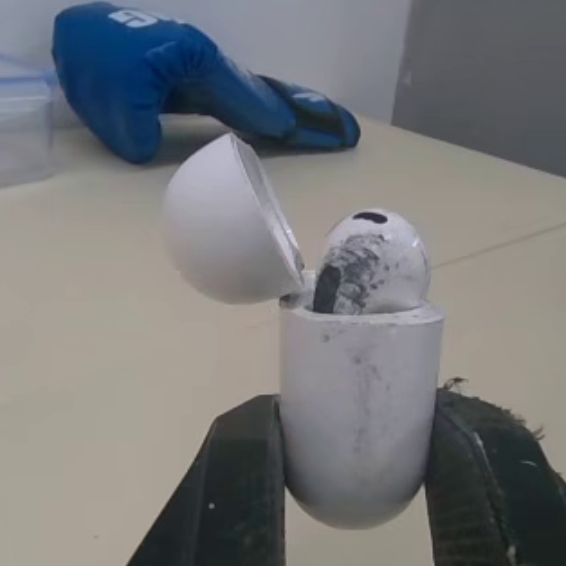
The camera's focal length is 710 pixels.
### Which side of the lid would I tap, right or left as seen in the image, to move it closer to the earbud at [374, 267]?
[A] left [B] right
A

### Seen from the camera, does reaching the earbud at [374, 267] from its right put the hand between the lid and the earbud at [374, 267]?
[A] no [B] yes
A

